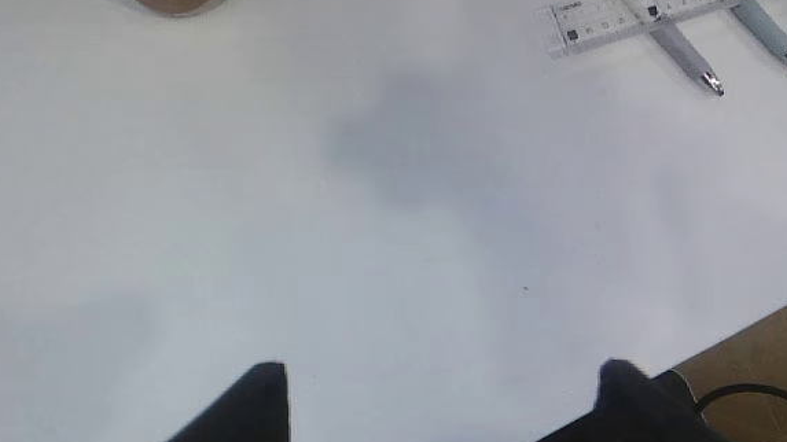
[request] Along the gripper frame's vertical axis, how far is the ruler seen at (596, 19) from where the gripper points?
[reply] The gripper's vertical error to the ruler seen at (596, 19), expressed in its own frame, is 4.8cm up.
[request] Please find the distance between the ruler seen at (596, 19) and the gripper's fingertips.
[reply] The fingertips are 30.3cm from the ruler seen at (596, 19).
